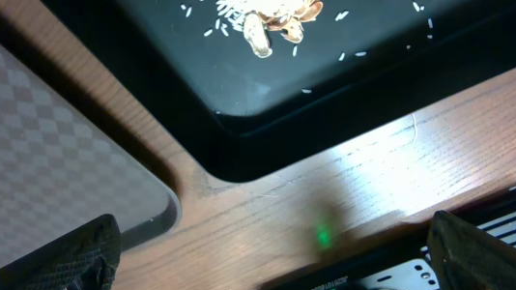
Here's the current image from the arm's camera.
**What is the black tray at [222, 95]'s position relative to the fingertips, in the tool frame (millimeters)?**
32 millimetres to the left, 0 millimetres up and 136 millimetres forward in the gripper frame.

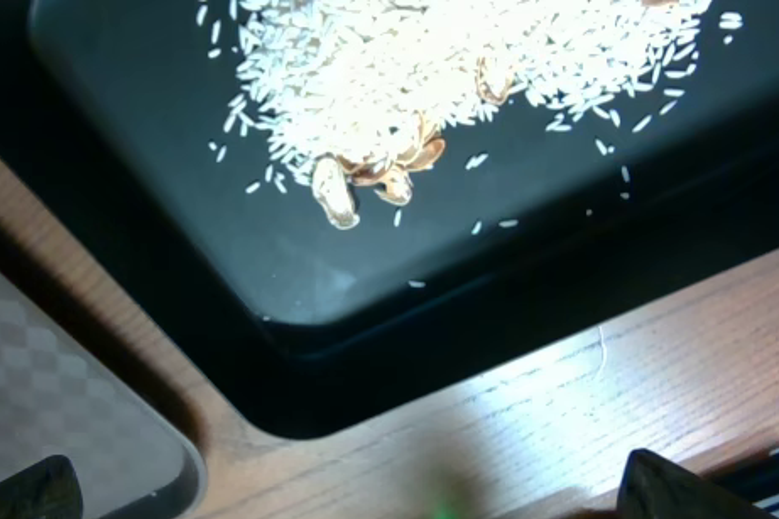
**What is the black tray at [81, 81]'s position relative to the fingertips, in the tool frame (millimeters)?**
86 millimetres to the left, 62 millimetres up and 123 millimetres forward in the gripper frame.

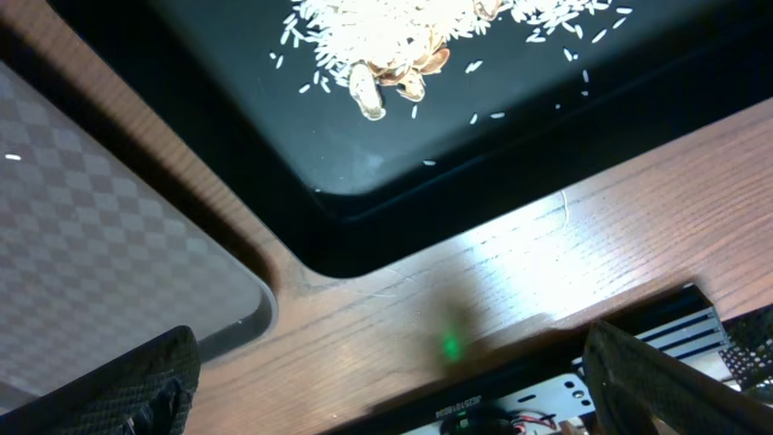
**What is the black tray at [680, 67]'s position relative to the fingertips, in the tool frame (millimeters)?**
138 millimetres to the right, 59 millimetres up and 122 millimetres forward in the gripper frame.

